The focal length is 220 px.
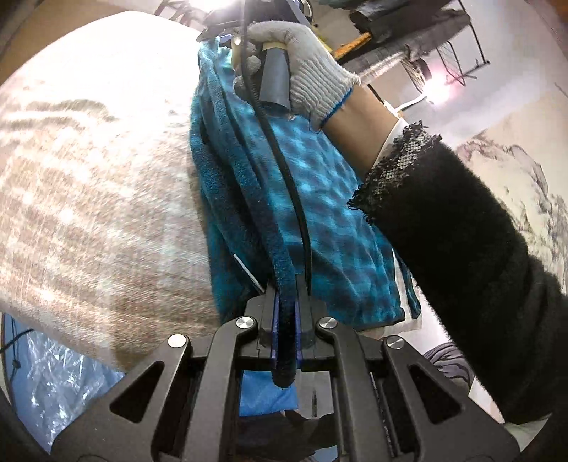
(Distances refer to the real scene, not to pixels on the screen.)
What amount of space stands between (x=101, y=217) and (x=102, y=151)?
70mm

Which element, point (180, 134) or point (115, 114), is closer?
point (115, 114)

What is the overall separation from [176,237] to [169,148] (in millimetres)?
104

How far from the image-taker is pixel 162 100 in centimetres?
22.0

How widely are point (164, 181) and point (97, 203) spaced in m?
0.07

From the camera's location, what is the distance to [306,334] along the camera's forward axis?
7.6cm

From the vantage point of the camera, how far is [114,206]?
0.476ft

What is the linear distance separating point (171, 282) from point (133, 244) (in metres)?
0.04

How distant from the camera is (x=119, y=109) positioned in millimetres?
169

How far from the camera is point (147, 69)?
0.22m

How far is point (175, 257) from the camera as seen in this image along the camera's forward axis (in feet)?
0.55

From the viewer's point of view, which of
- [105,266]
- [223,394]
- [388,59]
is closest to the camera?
[223,394]

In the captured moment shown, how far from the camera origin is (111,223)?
13.9cm

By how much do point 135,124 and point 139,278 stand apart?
0.17 m

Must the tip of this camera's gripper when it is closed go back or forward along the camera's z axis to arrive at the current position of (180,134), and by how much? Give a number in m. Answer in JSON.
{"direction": "forward", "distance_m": 0.093}

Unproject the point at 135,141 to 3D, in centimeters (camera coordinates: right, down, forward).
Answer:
(-15.3, -8.8, 17.7)

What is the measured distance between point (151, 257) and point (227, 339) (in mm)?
122

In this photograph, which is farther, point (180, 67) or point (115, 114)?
point (180, 67)

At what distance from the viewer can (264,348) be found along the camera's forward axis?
0.07 m

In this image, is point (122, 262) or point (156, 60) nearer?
point (122, 262)

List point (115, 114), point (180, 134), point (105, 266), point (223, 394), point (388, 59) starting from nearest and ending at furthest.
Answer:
point (223, 394) < point (105, 266) < point (115, 114) < point (180, 134) < point (388, 59)

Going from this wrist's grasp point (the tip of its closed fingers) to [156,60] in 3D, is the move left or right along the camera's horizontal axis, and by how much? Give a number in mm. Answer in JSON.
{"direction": "left", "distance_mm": 210}

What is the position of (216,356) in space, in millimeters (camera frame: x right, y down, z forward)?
(-22, 42, 60)

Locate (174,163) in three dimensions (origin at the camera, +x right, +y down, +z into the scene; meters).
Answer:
(-0.115, -0.067, 0.204)

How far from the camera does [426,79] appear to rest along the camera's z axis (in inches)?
33.52

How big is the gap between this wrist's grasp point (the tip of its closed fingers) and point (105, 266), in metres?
0.13

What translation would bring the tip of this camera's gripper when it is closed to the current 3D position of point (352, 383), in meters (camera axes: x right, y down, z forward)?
(0.020, 0.011, -0.081)
